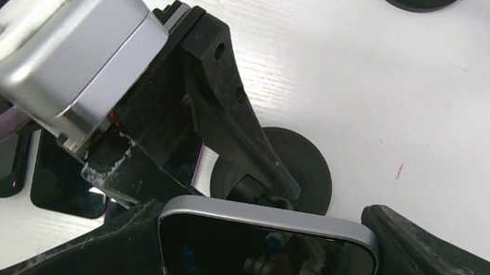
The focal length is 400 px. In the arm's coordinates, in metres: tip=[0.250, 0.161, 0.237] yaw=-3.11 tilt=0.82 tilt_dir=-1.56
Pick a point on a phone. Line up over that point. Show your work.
Phone: at (271, 269)
Where the gripper would land: (265, 206)
Gap right in the picture ~ 0.002 m
Gap up in the picture ~ -0.016 m
Picture right, in the arm's axes = (cos(yaw), sin(yaw)) = (cos(-3.11), sin(-3.11)) = (-1.000, -0.032)
Picture up, in the arm's axes = (-sin(yaw), cos(yaw)) = (0.032, -1.000)
Move = gap right * picture right + gap up * picture up = 0.002 * (-1.000, -0.032) + (-0.016) * (0.032, -1.000) = (-0.003, 0.016) m
Goal = tip + move = (0.250, 0.161) + (-0.003, 0.016) = (0.247, 0.177) m
Distance to move = sqrt((-0.003)**2 + 0.016**2) = 0.016 m
Lined up to begin with (within 0.02 m)? 0.016 < 0.02, so yes
